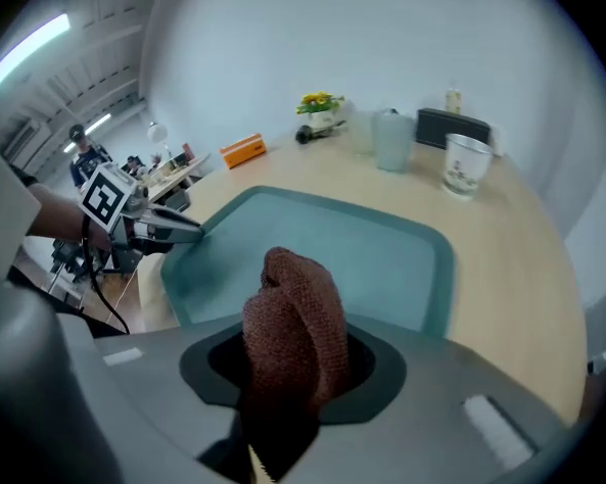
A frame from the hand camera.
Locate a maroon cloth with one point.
296,319

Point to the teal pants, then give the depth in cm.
no teal pants in this image

